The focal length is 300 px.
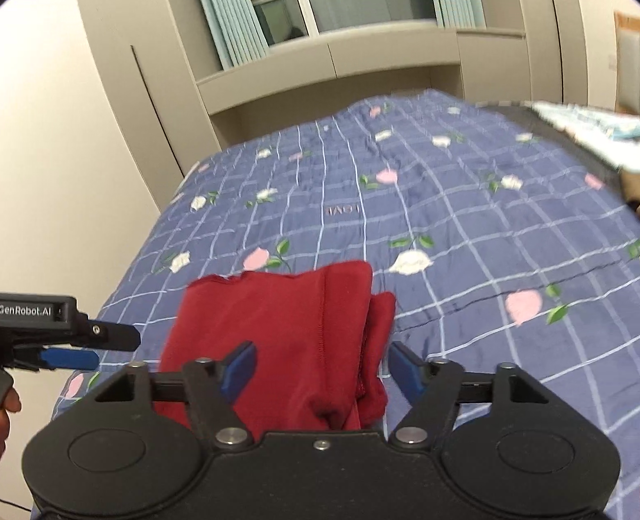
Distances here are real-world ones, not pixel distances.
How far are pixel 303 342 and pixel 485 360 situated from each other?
16.4 centimetres

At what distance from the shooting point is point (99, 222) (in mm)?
1228

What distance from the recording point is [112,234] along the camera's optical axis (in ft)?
4.32

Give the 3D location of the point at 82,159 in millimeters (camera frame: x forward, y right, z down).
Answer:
(1121, -1171, -512)

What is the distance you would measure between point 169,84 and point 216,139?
0.43 meters

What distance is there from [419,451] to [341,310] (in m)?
0.20

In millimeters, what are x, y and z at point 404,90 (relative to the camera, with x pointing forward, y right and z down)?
(1705, 537, -1093)

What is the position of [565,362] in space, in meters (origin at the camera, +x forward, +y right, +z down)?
(0.195, 0.218, 0.088)

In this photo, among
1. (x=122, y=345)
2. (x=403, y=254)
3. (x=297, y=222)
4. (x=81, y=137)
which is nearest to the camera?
(x=122, y=345)

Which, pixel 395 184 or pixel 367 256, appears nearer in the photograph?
pixel 367 256

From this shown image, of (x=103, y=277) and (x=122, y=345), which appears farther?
(x=103, y=277)

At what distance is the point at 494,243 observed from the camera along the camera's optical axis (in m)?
0.34

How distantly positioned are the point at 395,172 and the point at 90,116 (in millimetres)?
1609

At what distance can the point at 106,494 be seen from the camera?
30 millimetres

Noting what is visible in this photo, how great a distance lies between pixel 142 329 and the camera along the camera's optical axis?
0.39 meters

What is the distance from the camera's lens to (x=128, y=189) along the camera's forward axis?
1.48 m

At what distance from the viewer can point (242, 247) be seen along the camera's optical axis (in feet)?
1.63

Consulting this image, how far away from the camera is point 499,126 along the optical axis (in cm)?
62.6

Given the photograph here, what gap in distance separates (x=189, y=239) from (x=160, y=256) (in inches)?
2.73

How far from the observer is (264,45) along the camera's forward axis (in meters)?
1.57

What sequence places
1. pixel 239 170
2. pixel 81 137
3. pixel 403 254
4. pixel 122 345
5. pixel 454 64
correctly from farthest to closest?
pixel 454 64
pixel 81 137
pixel 239 170
pixel 403 254
pixel 122 345

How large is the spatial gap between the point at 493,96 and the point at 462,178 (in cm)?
139.1

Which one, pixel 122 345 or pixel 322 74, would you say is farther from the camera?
pixel 322 74
